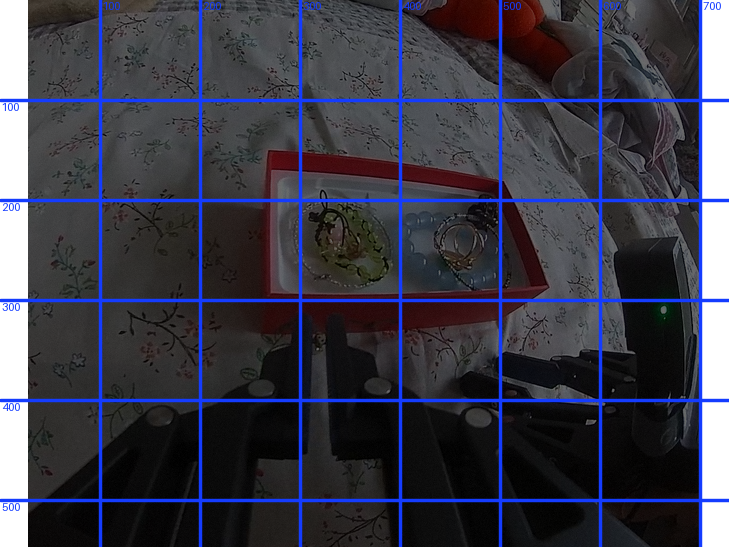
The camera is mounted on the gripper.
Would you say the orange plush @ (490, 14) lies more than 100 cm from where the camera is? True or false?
false

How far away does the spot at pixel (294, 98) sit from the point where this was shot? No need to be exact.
approximately 31 cm

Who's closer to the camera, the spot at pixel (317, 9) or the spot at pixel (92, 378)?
the spot at pixel (92, 378)

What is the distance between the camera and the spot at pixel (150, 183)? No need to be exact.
approximately 19 cm

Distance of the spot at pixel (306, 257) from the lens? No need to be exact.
approximately 17 cm

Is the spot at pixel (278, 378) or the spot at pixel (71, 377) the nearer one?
the spot at pixel (278, 378)

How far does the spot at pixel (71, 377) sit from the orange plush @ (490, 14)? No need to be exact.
approximately 92 cm

